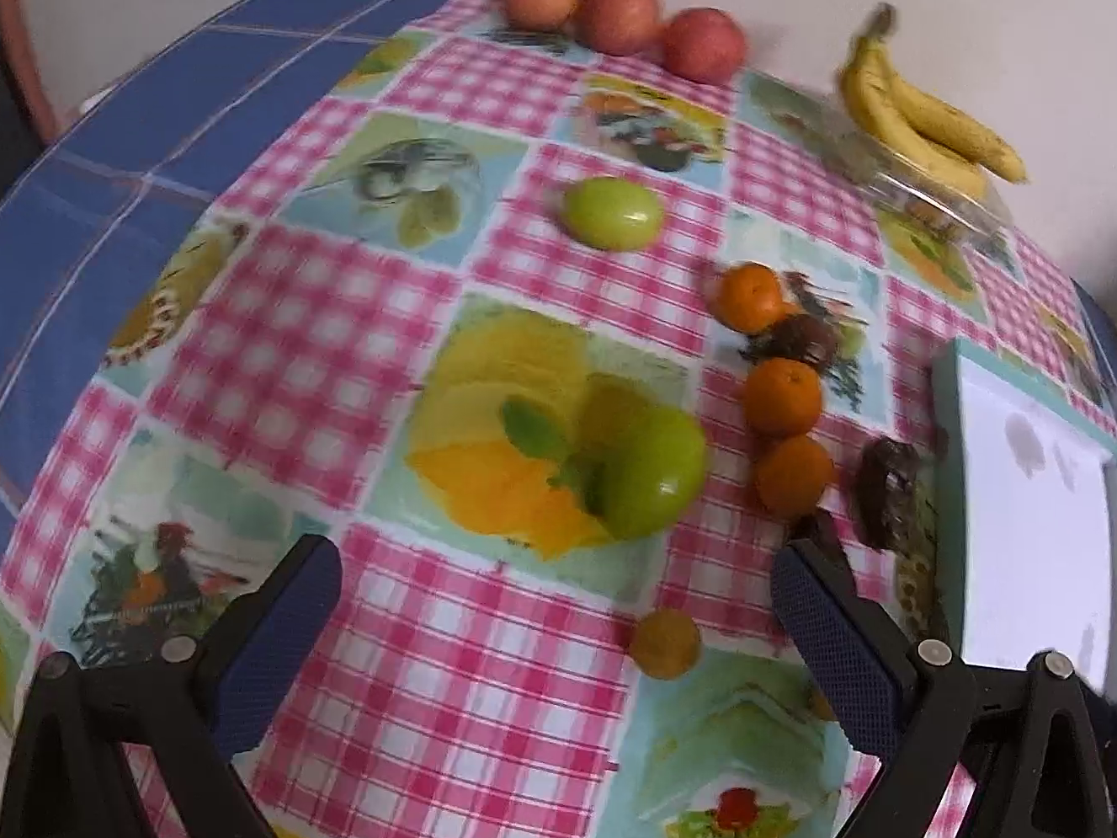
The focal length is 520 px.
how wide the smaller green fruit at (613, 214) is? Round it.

roughly 5 cm

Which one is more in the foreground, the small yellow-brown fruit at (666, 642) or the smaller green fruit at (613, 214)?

the small yellow-brown fruit

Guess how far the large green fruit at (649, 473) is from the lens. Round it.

roughly 18 cm

